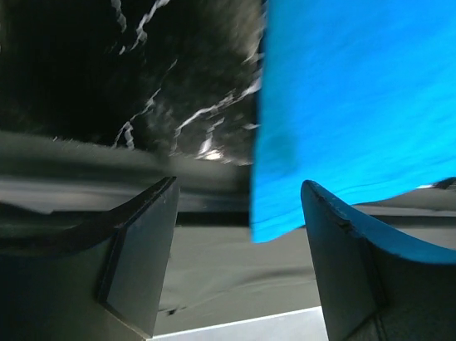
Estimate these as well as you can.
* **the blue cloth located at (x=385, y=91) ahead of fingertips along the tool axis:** 0.03 m
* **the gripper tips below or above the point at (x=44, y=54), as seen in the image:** below
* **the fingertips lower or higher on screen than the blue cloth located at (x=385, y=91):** lower
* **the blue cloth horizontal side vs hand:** right
